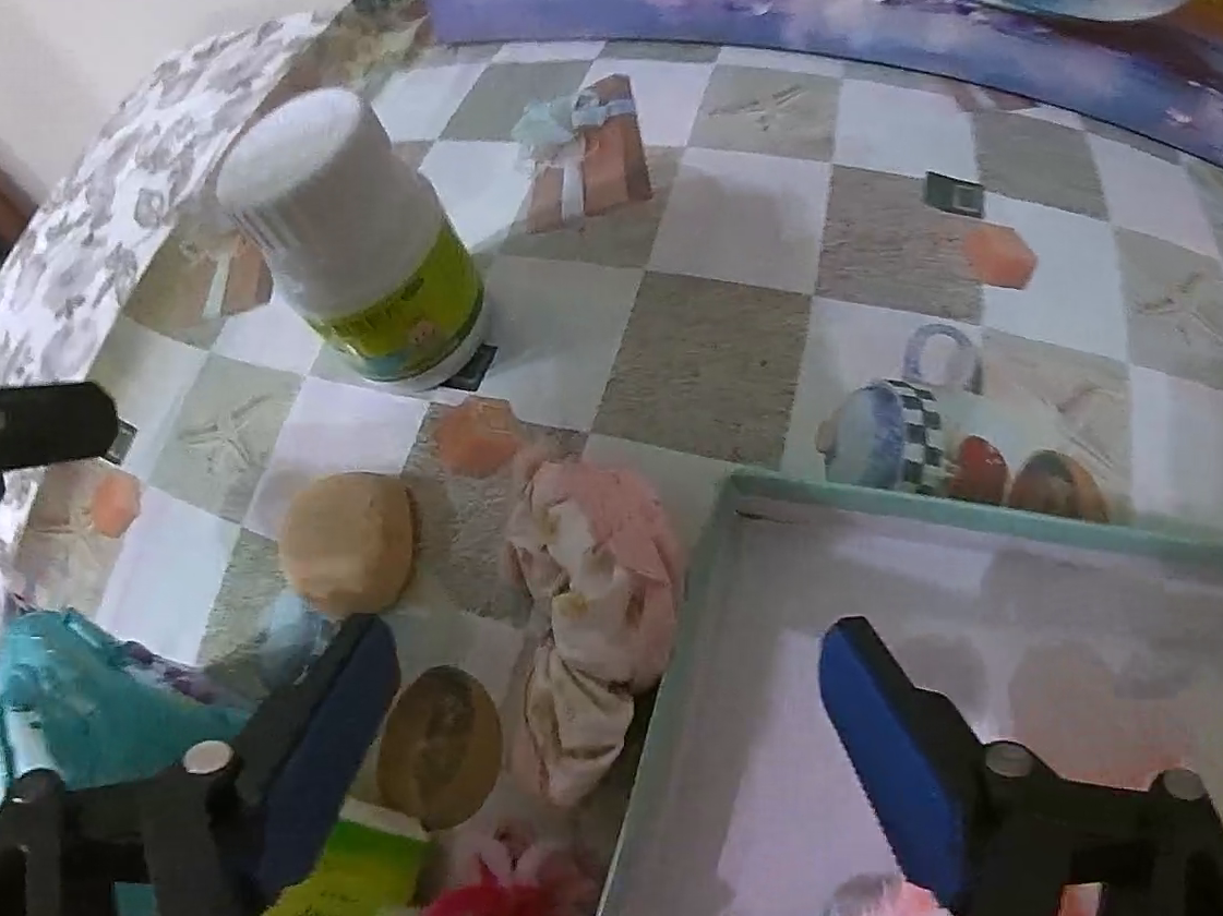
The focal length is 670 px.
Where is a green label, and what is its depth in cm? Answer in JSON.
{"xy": [404, 320], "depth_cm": 19.6}
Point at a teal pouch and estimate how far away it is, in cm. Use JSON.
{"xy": [86, 706], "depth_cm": 11.6}
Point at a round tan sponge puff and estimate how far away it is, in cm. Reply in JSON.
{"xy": [349, 543], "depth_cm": 19.8}
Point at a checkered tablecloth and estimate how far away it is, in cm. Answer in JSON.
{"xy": [698, 348], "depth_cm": 22.0}
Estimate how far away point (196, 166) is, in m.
0.347
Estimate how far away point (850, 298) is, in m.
0.216
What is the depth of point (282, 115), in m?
0.164
